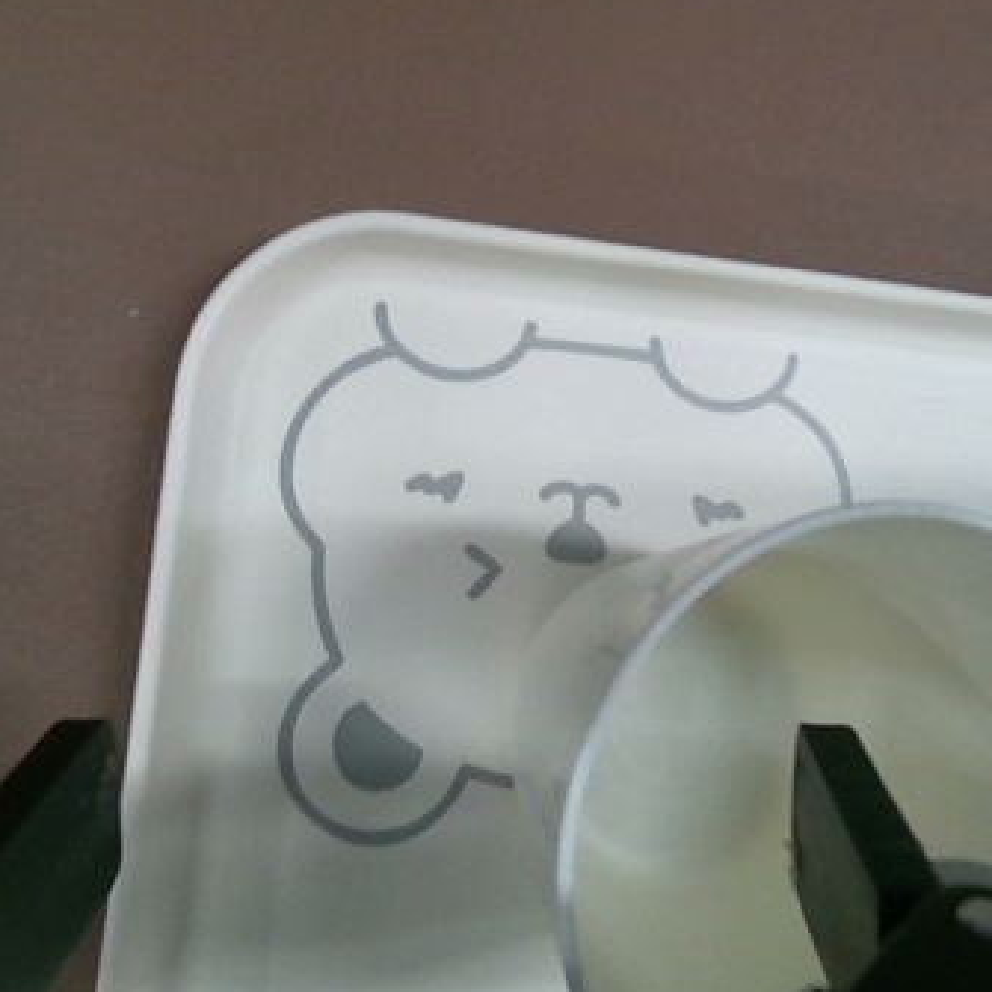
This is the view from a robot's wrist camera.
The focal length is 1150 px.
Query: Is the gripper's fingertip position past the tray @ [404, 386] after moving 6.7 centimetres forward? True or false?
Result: true
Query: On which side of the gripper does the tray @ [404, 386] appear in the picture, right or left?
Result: left
